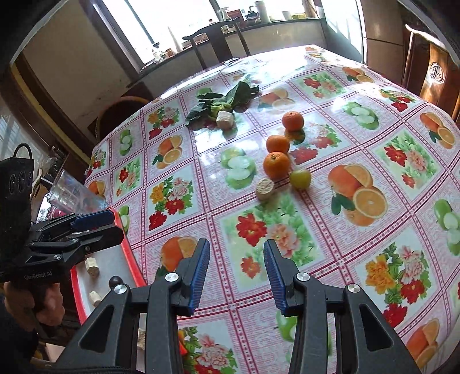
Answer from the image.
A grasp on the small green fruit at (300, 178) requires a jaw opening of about 0.026 m.
